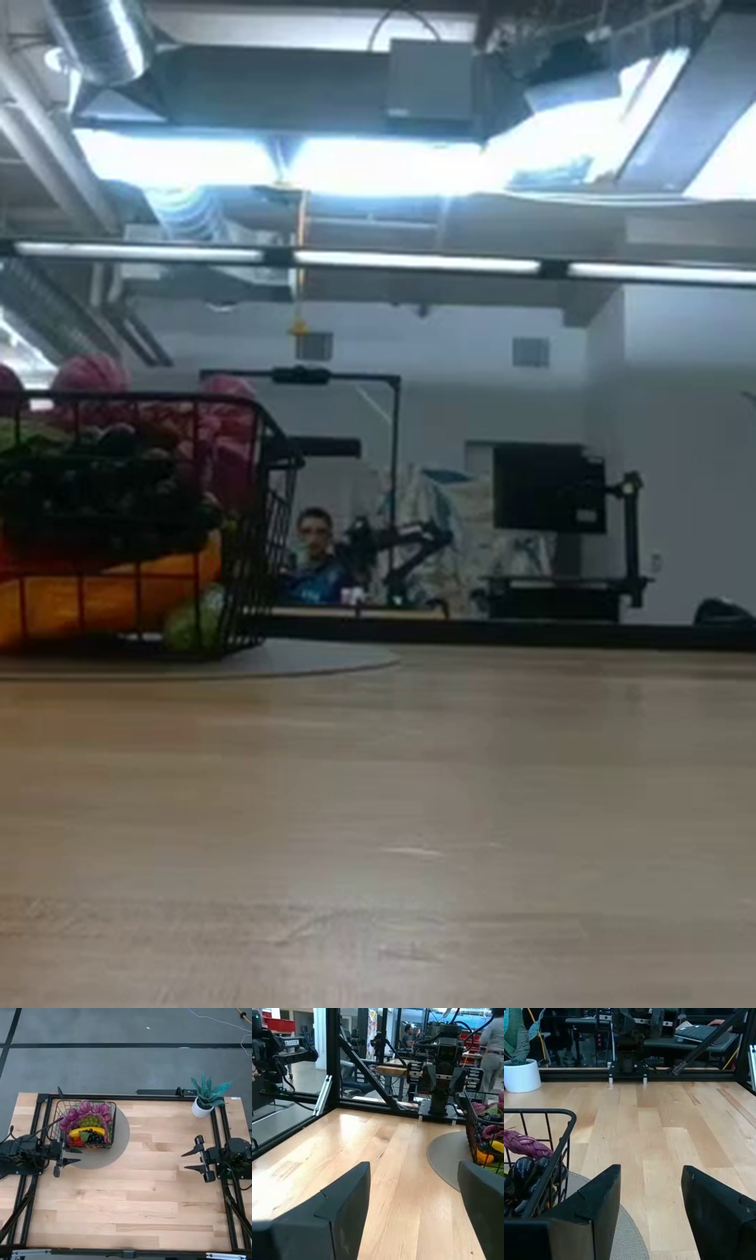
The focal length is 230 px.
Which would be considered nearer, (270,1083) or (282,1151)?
(282,1151)

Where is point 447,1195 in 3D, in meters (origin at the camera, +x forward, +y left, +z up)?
(0.375, -0.118, -0.103)

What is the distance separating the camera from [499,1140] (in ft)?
1.28

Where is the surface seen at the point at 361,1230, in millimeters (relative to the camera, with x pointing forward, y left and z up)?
(90, 6, -38)

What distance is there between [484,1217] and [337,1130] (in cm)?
55.3

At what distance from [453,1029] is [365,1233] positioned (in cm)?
51.6

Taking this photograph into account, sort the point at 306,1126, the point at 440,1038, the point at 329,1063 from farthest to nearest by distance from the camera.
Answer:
1. the point at 329,1063
2. the point at 306,1126
3. the point at 440,1038

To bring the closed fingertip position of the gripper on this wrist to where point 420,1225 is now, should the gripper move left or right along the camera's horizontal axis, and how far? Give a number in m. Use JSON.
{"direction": "right", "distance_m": 0.039}

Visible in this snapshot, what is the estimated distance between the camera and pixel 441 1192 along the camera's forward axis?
381 millimetres

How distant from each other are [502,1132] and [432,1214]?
204 millimetres

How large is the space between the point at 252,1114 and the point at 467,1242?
9.987 ft

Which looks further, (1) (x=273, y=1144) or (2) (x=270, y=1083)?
(2) (x=270, y=1083)

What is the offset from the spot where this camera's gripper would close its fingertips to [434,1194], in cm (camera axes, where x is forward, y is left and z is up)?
(27.0, -7.6, -8.3)

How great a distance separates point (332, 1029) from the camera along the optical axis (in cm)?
70.4

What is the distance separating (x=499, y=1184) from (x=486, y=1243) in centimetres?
2.3

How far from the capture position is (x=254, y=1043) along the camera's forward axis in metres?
0.75

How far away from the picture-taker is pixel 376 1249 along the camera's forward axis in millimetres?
274

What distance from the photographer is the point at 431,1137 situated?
60.4 cm

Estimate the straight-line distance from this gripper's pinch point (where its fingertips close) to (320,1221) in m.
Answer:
0.06

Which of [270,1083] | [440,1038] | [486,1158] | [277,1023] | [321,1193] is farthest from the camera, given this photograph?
[277,1023]

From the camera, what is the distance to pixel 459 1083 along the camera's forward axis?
51.9 centimetres

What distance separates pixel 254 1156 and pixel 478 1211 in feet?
1.52

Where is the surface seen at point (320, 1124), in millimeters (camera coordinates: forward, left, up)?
(647, 156, 26)

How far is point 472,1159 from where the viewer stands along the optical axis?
0.49 metres

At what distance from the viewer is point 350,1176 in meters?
0.09

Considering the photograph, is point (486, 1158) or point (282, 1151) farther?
point (282, 1151)

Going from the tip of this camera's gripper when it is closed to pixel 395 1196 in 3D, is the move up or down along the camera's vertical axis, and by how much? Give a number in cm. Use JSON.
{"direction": "down", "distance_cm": 8.2}
